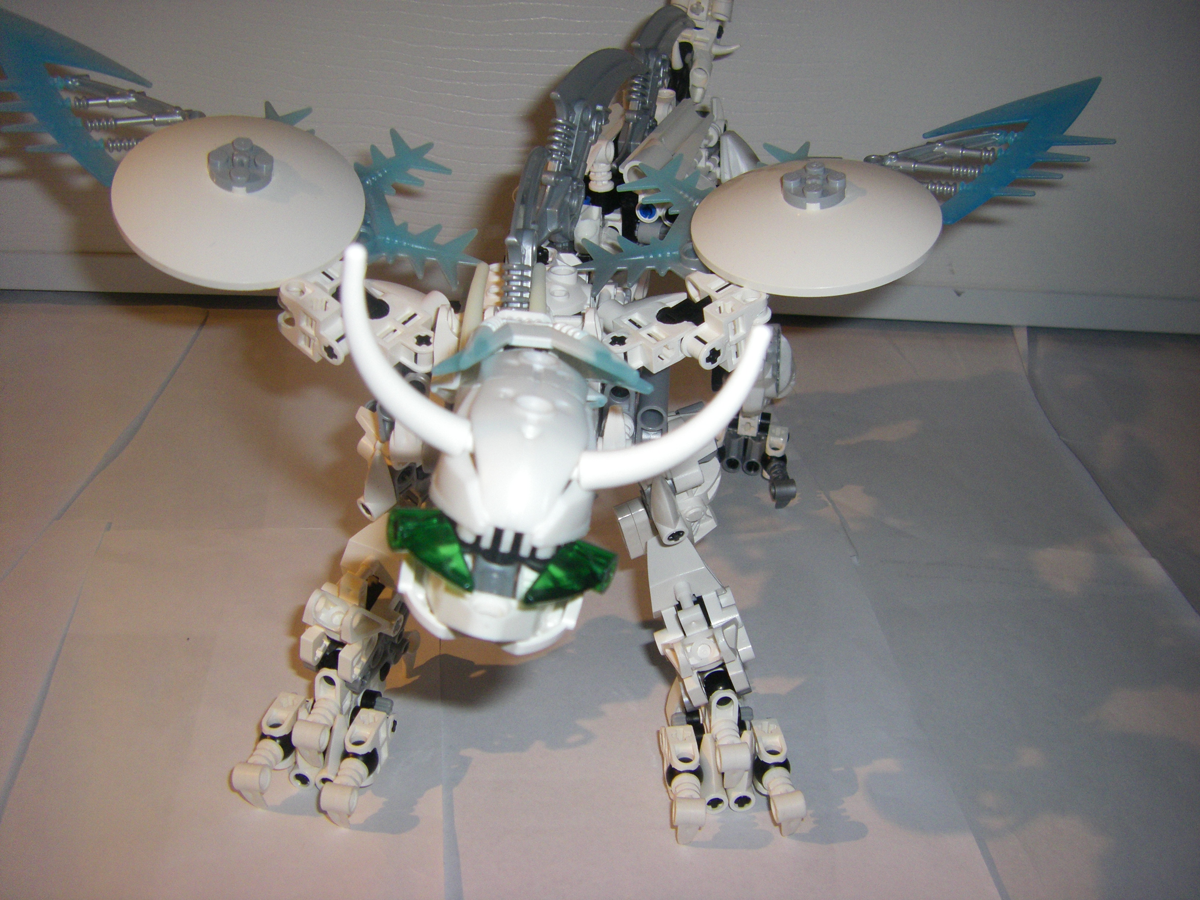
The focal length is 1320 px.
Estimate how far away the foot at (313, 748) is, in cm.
37.3
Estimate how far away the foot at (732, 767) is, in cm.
37.4
